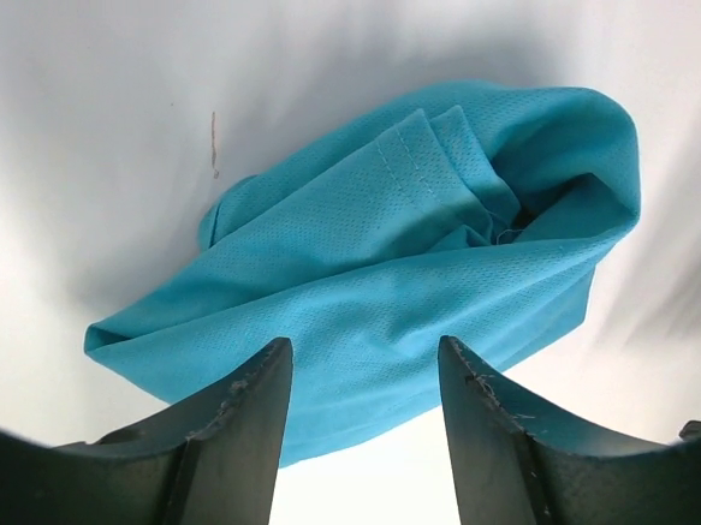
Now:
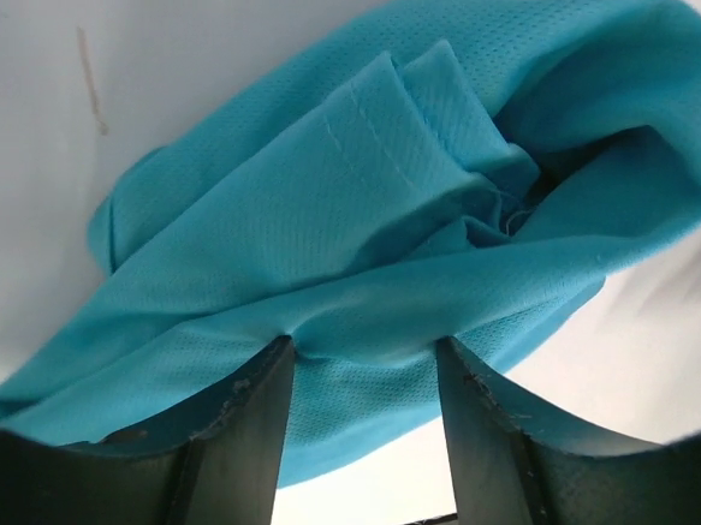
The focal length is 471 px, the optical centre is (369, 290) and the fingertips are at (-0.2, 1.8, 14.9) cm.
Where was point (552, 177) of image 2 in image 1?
[530, 213]
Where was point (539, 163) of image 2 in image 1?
[519, 200]
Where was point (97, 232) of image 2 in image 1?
[205, 225]
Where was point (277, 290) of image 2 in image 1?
[321, 273]
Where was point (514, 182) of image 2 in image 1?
[501, 210]
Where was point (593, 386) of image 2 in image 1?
[588, 411]
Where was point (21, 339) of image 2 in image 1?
[124, 293]
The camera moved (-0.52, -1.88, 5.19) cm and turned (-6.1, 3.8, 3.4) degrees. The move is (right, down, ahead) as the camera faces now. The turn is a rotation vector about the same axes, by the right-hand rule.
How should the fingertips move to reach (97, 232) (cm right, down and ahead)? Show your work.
Match in image 1: (205, 225)
Lens distortion: small
Without the rotation = (205, 225) rotated by (6.1, -3.8, -3.4) degrees = (160, 182)
Disparity in x = 160 - 97 = 63 px
Pixels from centre = 160 - 369 = -209 px
Depth = (focal length × move right - pixels from centre × move ahead) / disparity = (471 × (-0.52) - (-209) × 5.19) / 63 = (-244.92 - (-1084.71)) / 63 = 839.79 / 63 = 13.3 cm
Right of the camera = (x - centre x) × depth / focal length = (97 - 369) × 13.3 / 471 = -7.7 cm
Down from the camera = (y - centre y) × depth / focal length = (232 - 290) × 13.3 / 471 = -1.6 cm
Offset = (right, down, depth) - fingertips = (-7.7, -1.6, 13.3) - (-0.2, 1.8, 14.9) = (-7.5, -3.4, -1.6) cm
Would the fingertips close on that exact spot? no
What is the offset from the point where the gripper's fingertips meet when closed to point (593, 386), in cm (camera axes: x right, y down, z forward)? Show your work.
Match in image 1: (588, 411)
Lens distortion: small
Without the rotation = (588, 411) rotated by (6.1, -3.8, -3.4) degrees = (552, 345)
Disparity in x = 552 - 593 = -41 px
Pixels from centre = 552 - 369 = 183 px
Depth = (focal length × move right - pixels from centre × move ahead) / disparity = (471 × (-0.52) - 183 × 5.19) / (-41) = (-244.92 - 949.77) / (-41) = -1194.69 / (-41) = 29.1 cm
Right of the camera = (x - centre x) × depth / focal length = (593 - 369) × 29.1 / 471 = 13.8 cm
Down from the camera = (y - centre y) × depth / focal length = (386 - 290) × 29.1 / 471 = 5.9 cm
Offset = (right, down, depth) - fingertips = (13.8, 5.9, 29.1) - (-0.2, 1.8, 14.9) = (14.0, 4.1, 14.2) cm
Would the fingertips close on that exact spot? no
